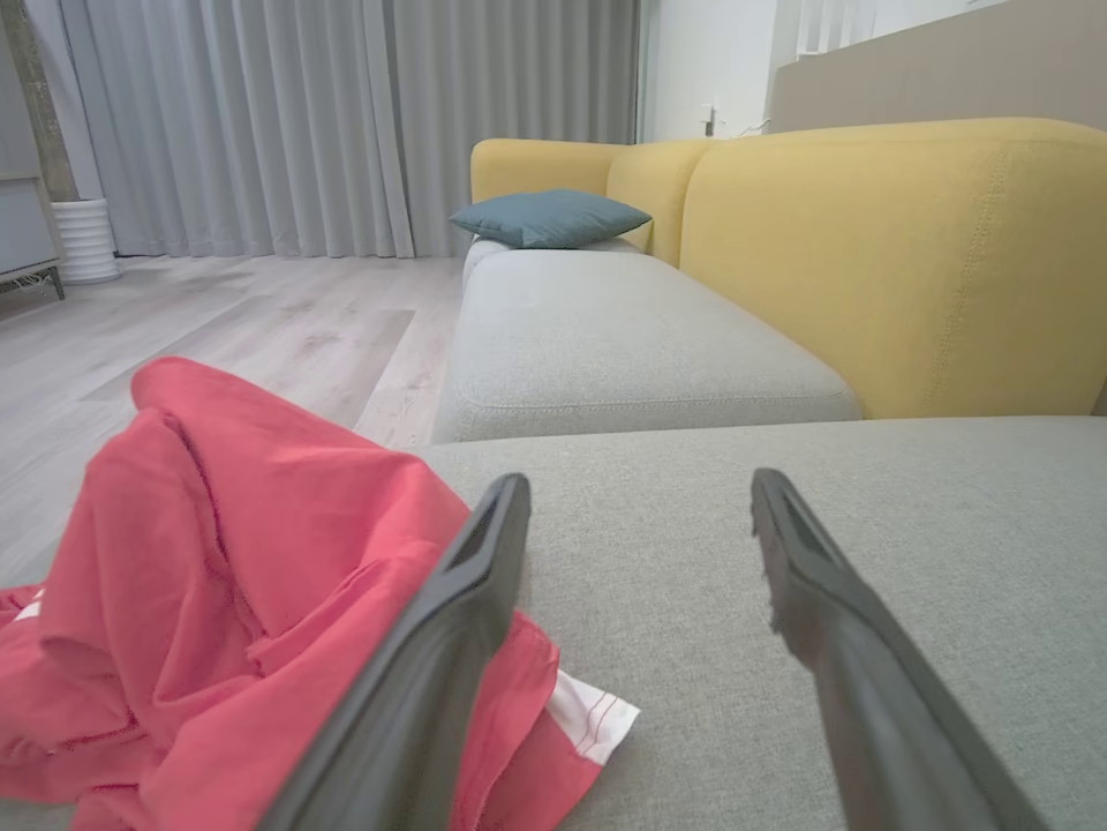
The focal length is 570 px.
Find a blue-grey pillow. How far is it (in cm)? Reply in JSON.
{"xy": [551, 217], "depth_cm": 166.8}
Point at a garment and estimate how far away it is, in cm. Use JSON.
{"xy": [157, 671], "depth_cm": 17.3}
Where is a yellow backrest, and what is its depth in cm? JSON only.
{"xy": [936, 246], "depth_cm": 67.4}
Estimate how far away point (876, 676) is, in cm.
6.3
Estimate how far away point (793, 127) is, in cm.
163.7
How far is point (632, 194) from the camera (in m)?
2.18
